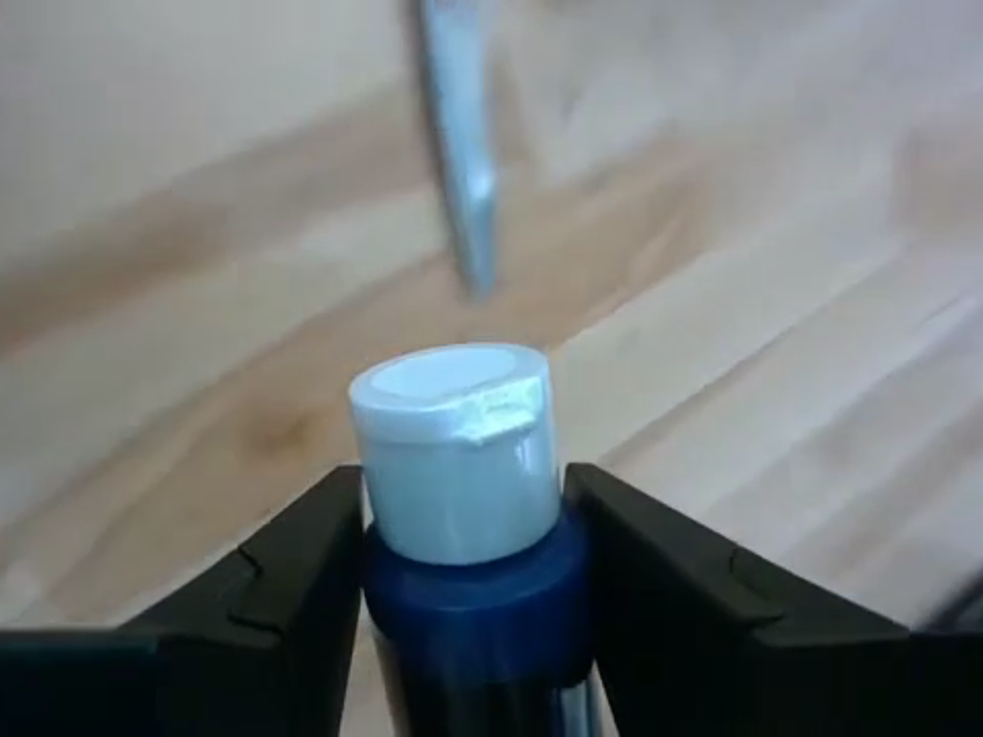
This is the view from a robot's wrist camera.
(1) Hey, how wide's the white cap?
Solution: 2.4 centimeters
(2) Depth of the small blue bottle from the viewer?
Solution: 7.9 centimeters
(3) Find the depth of the white cap.
Solution: 7.7 centimeters
